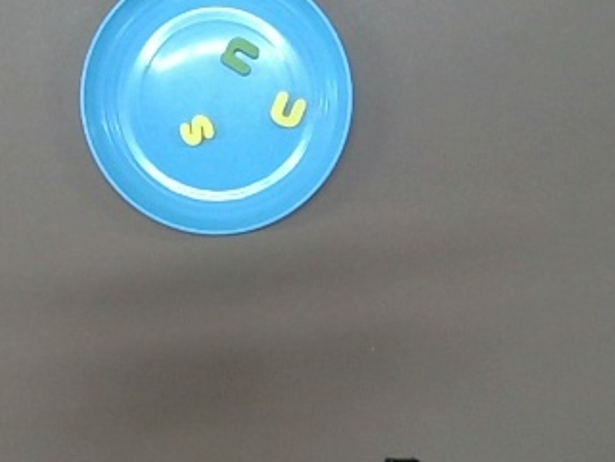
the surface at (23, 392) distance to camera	58.1 centimeters.
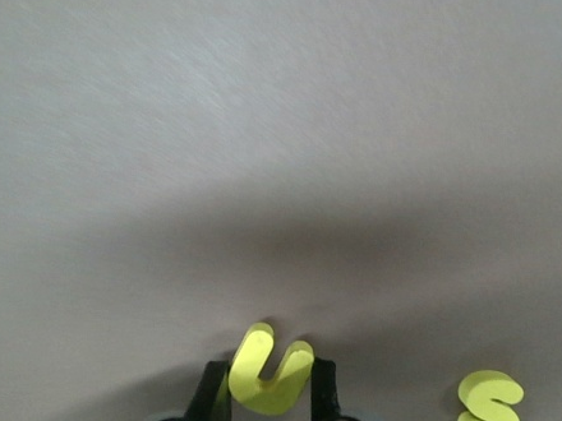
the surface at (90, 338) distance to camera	16.8 centimeters.
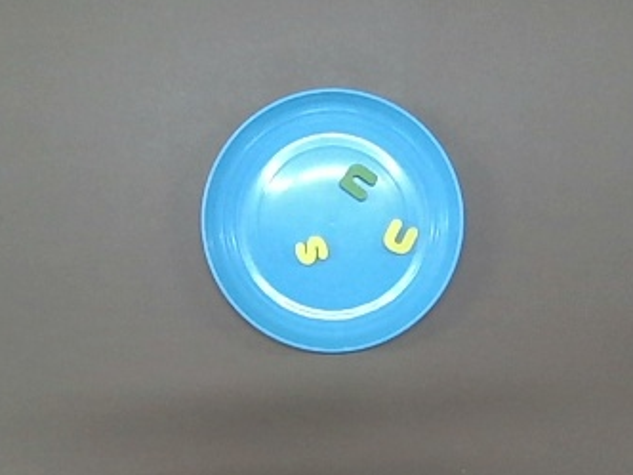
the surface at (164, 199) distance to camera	58.4 centimeters.
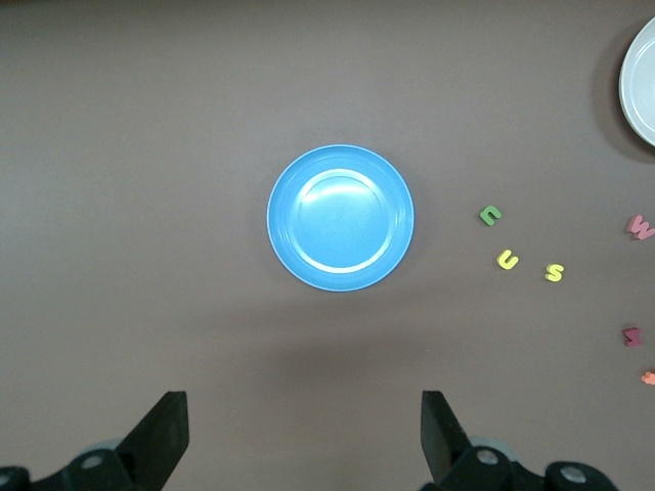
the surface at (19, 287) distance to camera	57.0 centimeters.
